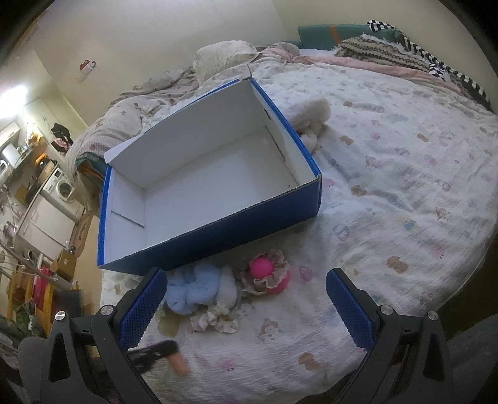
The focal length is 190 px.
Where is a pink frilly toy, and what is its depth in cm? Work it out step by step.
Position in the image: (268, 273)
Endpoints: (261, 253), (268, 293)
Size in the image = √((268 - 261)² + (293 - 253)²) = 41 px
Actual size ≈ 5.1 cm
Depth = focal length × actual size / size in the image = 190 × 5.1 / 41 = 23.6 cm
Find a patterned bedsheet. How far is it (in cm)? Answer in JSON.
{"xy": [389, 186], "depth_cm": 23.8}
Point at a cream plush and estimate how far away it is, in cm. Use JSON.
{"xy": [311, 118], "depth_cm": 31.8}
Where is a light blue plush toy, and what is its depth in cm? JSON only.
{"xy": [193, 289], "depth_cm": 22.4}
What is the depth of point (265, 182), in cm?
32.3
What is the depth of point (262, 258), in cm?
23.4
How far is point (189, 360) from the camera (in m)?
0.202
